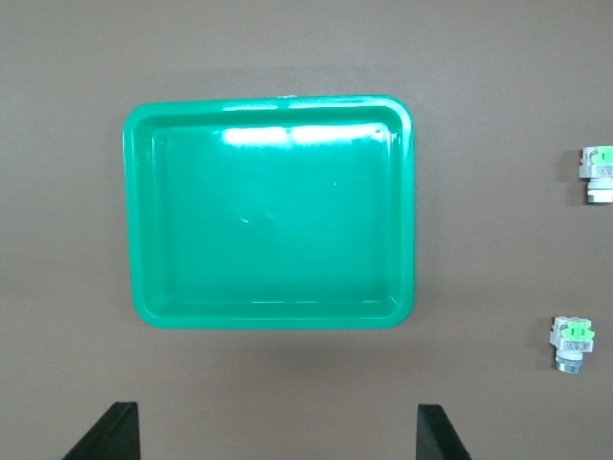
The distance from the camera to the spot at pixel [600, 267] comes out to fifty-five centimetres.
The estimated depth of the spot at pixel [274, 424] from the camera is fifty-nine centimetres.
Between the spot at pixel [600, 267] and the spot at pixel [24, 407], the distance is seventy-four centimetres.
From the look of it, the spot at pixel [24, 407] is sixty-two centimetres from the camera.
Seen from the camera, the spot at pixel [268, 348] lies at a depth of fifty-eight centimetres.
